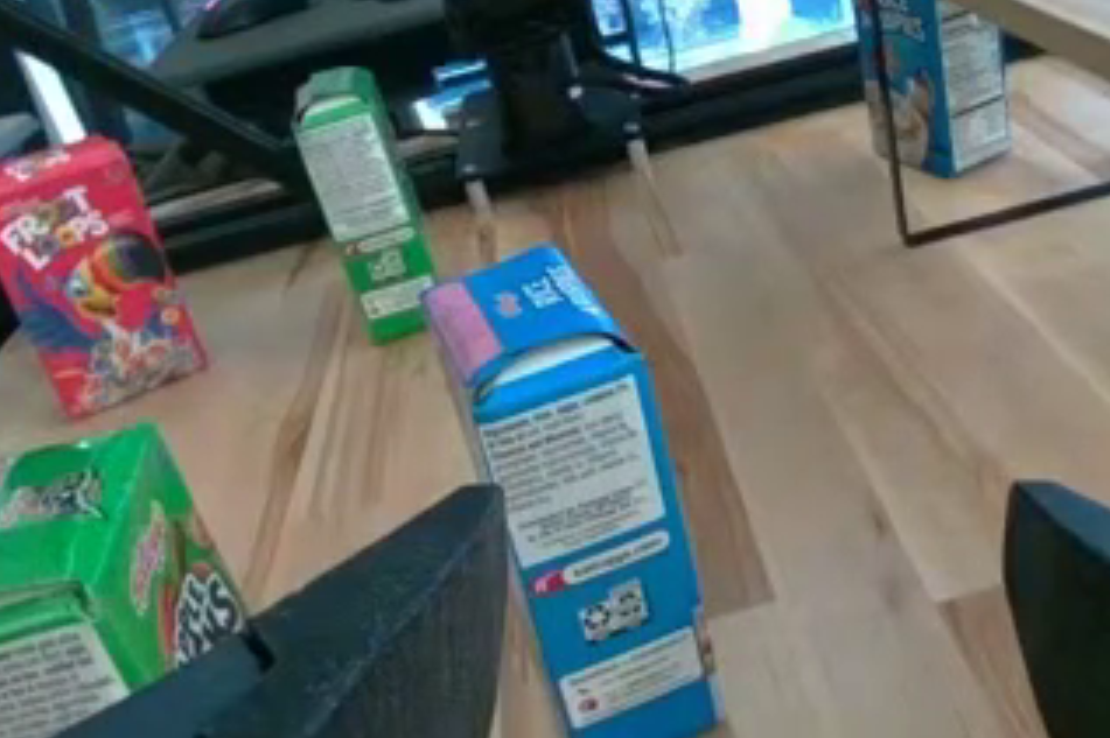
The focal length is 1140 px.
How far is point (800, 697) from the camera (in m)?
0.32
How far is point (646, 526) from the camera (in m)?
0.28
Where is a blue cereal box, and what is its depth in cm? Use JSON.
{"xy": [940, 110], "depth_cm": 58.7}
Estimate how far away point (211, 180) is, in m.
0.87
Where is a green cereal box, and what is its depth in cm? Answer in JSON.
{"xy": [355, 173], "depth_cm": 54.2}
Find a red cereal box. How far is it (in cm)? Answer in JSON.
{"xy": [54, 204], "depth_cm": 54.5}
